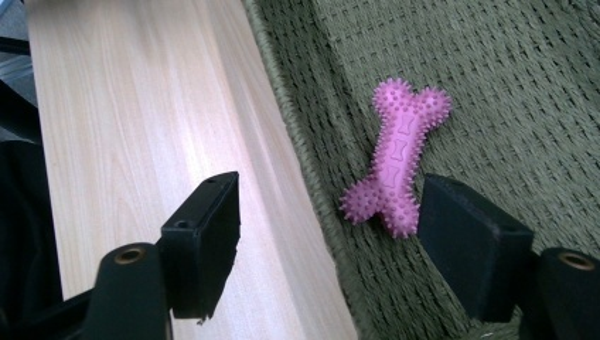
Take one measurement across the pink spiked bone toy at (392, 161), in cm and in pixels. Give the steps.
True size ≈ 9.3 cm
Endpoints: (379, 212), (412, 93)
Size in the image = √((412 - 379)² + (212 - 93)²) = 123 px
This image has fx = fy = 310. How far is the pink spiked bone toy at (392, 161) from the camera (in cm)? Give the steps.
Depth = focal length × true size / size in the image = 310 × 9.3 / 123 = 23.4 cm
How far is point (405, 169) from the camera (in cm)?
21.7
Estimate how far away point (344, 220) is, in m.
0.24
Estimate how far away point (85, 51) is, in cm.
33.0
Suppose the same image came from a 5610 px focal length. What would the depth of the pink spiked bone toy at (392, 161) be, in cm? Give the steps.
Depth = focal length × true size / size in the image = 5610 × 9.3 / 123 = 424.2 cm
